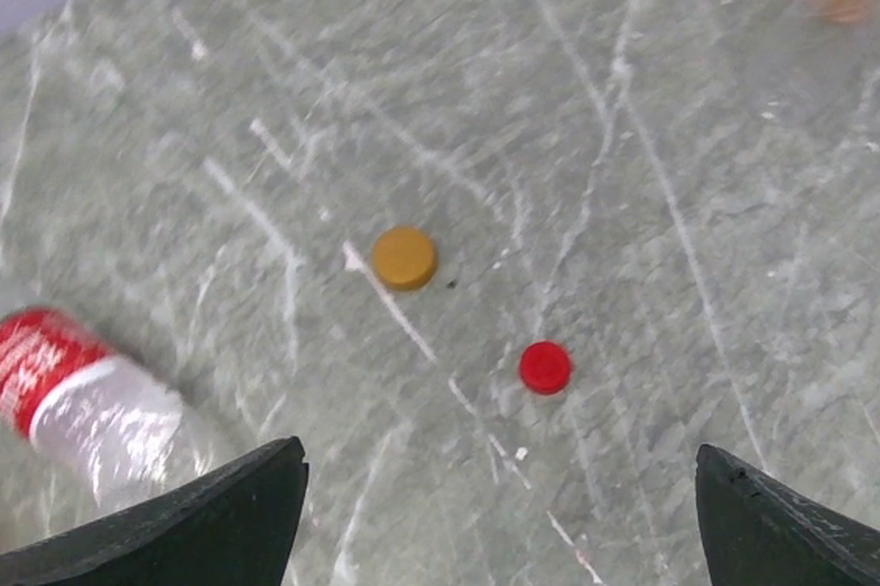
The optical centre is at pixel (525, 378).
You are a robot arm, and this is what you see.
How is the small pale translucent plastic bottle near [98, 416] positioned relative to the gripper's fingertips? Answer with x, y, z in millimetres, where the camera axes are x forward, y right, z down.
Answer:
(196, -215, 2)
